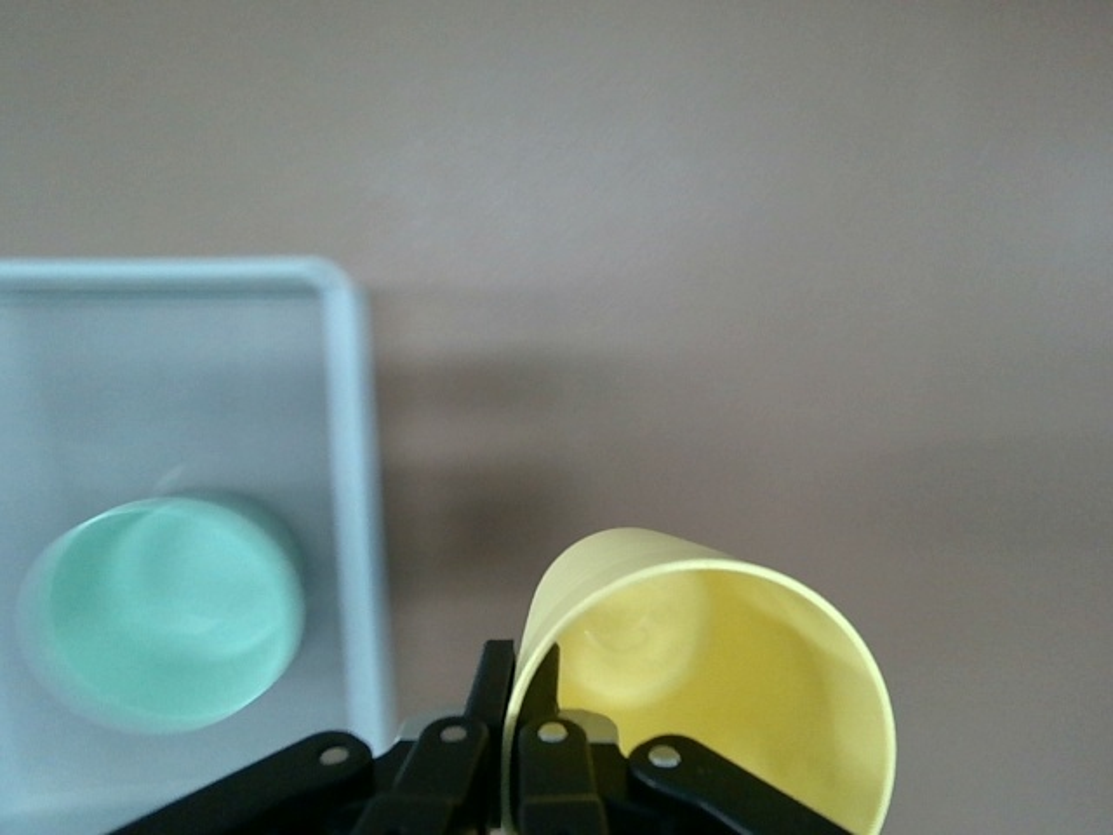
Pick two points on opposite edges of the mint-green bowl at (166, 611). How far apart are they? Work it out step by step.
True span ~ 15.7 cm
Edge pixels: (16, 615), (305, 615)
Span in the image = 305 - 16 = 289 px
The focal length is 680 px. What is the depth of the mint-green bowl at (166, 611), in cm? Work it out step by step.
Depth = focal length * true span / span in the image = 680 * 15.7 / 289 = 36.9 cm
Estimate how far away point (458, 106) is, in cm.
34.4
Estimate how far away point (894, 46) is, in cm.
36.5
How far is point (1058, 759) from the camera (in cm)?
48.6
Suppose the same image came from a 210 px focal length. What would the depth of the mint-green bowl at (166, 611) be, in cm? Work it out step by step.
Depth = focal length * true span / span in the image = 210 * 15.7 / 289 = 11.4 cm
